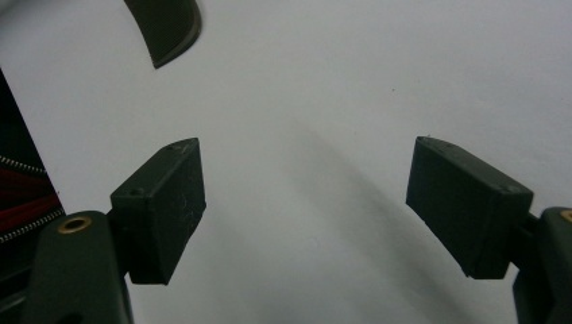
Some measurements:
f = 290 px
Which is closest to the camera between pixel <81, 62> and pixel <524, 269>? Depth-wise, of pixel <81, 62> and pixel <524, 269>, the nearer is pixel <524, 269>.
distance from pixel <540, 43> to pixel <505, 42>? Pixel <540, 43> and pixel <505, 42> are 14 mm apart.
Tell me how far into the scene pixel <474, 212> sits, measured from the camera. From the look of it, pixel <474, 212> is 74 mm from the camera.
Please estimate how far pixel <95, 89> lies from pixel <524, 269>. Straight-line distance, pixel <95, 89> to pixel <524, 269>: 276 mm.
